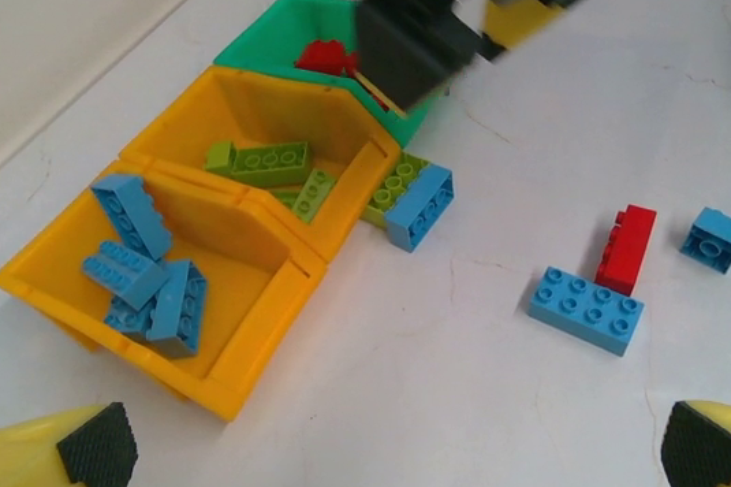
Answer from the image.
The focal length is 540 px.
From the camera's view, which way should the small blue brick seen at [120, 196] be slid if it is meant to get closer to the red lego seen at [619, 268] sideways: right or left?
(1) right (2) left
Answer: (1)
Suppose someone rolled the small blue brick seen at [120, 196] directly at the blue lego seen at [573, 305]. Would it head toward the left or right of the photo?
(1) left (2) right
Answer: (2)
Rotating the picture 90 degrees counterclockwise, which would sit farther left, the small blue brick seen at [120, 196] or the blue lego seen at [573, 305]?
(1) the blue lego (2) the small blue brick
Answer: (2)
